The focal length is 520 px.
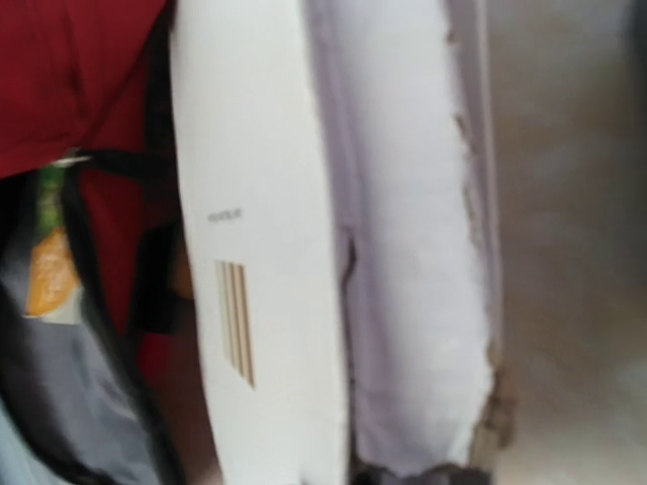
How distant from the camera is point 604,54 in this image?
6.73 inches

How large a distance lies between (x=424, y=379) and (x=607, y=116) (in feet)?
0.493

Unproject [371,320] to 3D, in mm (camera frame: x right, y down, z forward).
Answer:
(7, 10, 68)

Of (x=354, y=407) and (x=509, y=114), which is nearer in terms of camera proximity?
(x=354, y=407)

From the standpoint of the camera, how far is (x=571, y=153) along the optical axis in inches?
6.95

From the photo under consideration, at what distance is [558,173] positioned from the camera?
0.179 m

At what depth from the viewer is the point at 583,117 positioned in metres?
0.175

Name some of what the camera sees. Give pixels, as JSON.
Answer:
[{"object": "cover", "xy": [243, 202]}]

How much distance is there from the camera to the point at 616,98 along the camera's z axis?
0.168m

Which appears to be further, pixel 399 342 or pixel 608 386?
pixel 608 386

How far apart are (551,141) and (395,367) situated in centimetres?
14.7

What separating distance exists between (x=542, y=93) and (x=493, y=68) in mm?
24

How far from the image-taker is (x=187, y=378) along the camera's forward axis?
284mm

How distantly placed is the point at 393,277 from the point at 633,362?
138 mm

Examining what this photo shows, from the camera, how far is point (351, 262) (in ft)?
0.222

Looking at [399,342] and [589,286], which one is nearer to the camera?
[399,342]

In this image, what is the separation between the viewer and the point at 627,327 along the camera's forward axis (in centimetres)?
16.0

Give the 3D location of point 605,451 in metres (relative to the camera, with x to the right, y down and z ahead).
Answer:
(0.100, 0.073, 0.160)
